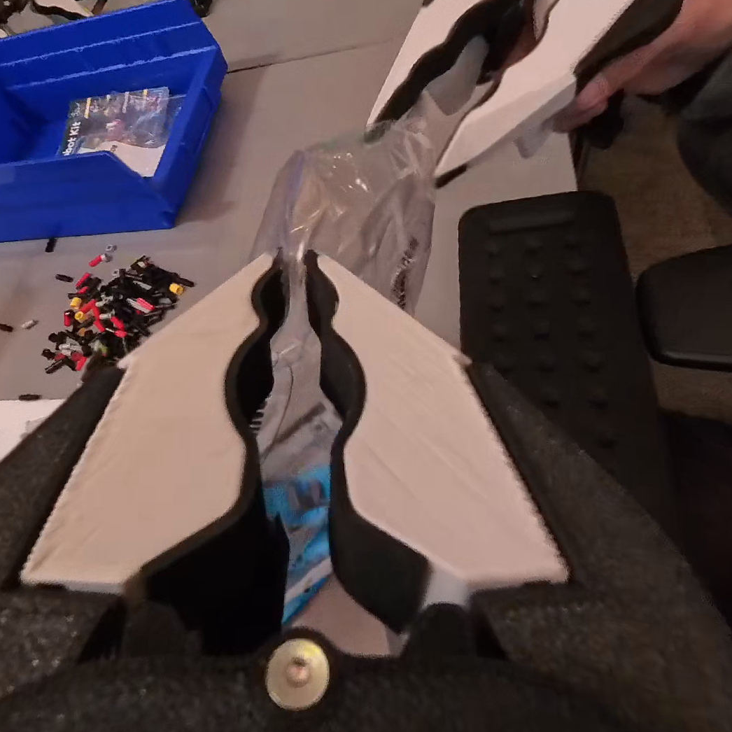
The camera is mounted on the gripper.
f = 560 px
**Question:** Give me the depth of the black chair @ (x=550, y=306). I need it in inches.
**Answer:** 13.8 inches.

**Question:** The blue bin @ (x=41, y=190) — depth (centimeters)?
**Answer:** 43.4 centimeters.

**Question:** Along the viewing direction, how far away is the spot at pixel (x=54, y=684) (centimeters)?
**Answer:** 5.1 centimeters.

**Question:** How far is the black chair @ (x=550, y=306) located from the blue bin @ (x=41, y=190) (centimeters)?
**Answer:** 40.7 centimeters.

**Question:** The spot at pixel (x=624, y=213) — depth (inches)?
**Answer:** 48.5 inches.

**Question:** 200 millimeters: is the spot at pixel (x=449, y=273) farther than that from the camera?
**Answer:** Yes.

